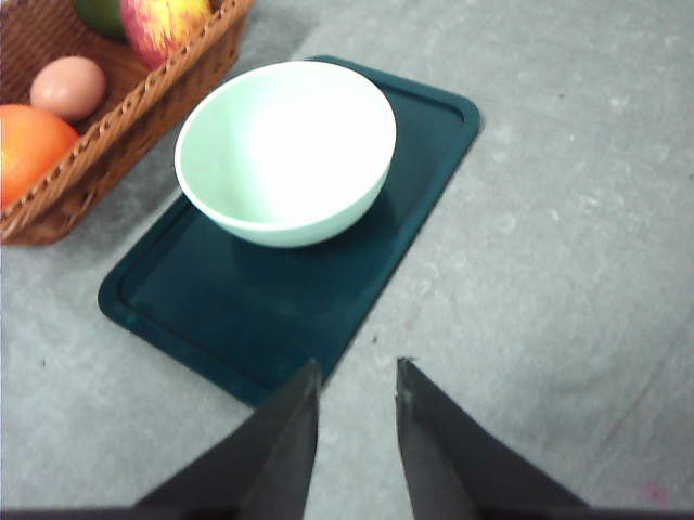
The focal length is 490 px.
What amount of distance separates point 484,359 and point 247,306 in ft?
0.48

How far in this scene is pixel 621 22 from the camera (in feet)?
1.35

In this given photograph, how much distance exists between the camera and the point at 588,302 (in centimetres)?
29.0

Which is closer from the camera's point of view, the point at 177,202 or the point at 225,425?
the point at 225,425

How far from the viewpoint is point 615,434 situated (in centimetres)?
25.3

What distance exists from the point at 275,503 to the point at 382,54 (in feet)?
1.32

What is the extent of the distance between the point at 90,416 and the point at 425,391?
0.25 meters

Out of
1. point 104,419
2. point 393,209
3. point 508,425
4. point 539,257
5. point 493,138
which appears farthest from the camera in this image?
point 493,138

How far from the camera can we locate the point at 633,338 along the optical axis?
0.909 feet

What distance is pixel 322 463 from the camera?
25.9 centimetres

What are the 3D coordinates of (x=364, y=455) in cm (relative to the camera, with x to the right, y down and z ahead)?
(0.4, 10.4, 25.9)

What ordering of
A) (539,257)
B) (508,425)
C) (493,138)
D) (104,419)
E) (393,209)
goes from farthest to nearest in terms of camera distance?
(493,138), (393,209), (539,257), (104,419), (508,425)

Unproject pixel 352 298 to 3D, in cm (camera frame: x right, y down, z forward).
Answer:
(-0.2, 2.5, 30.1)

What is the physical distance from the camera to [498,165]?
1.141ft

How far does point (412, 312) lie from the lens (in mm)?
297

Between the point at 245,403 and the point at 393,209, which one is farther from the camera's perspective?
the point at 393,209

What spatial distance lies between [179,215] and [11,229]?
9.9cm

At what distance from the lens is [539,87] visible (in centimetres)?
38.3

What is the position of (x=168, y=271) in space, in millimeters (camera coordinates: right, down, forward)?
(-124, 8, 324)

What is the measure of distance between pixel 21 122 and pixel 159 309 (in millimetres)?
147

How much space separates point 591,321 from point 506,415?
0.08m

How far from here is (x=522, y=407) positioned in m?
0.26
